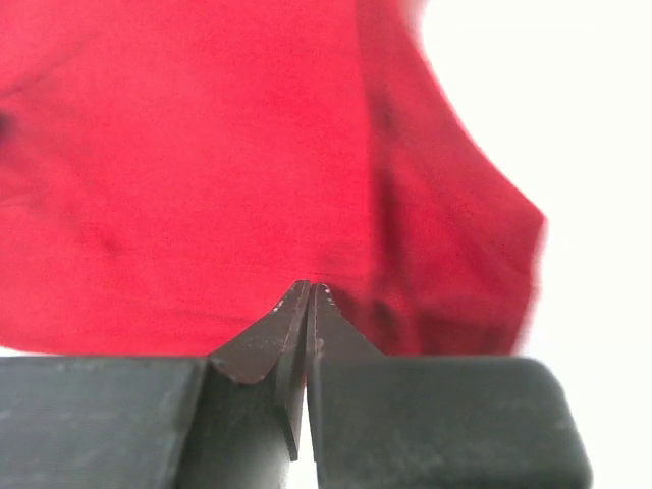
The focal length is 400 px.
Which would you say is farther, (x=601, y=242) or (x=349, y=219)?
(x=349, y=219)

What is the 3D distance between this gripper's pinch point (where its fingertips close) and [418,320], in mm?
46

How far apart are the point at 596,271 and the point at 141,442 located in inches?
5.60

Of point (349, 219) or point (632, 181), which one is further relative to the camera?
point (349, 219)

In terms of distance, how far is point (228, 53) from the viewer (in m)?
0.164

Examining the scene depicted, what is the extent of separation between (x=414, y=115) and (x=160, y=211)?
12.9cm

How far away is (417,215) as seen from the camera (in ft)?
0.497

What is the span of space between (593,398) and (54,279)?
0.277 meters

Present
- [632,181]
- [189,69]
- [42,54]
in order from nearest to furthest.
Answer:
[632,181], [189,69], [42,54]

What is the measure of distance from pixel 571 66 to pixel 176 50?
154 mm

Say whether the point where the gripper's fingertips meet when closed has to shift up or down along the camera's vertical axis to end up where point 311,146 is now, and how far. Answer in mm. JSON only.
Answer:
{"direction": "up", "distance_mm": 59}

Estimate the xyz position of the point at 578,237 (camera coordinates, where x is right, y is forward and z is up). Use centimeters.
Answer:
(8.2, 12.9, 0.4)

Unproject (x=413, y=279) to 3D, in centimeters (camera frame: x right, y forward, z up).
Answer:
(3.4, 15.7, -1.1)

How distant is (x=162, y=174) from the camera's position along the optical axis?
0.192m

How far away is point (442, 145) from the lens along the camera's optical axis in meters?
0.142

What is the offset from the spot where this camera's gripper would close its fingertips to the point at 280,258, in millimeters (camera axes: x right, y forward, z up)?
(-14, 28, 13)

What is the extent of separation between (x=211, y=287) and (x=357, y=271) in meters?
0.075

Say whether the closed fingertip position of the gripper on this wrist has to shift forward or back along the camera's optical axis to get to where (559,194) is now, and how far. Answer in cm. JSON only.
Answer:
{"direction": "back", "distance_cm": 2.1}

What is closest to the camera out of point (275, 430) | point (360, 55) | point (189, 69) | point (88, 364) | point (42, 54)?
point (88, 364)

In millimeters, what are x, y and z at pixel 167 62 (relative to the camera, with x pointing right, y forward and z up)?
(-71, 178, 84)

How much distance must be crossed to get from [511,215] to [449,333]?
5.2 centimetres

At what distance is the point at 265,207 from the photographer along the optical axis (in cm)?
17.6

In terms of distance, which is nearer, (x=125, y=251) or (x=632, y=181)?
(x=632, y=181)

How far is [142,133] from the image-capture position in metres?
0.191

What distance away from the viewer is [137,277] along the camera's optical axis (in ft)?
0.687

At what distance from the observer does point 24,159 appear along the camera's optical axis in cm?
22.2

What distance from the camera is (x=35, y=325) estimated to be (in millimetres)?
249
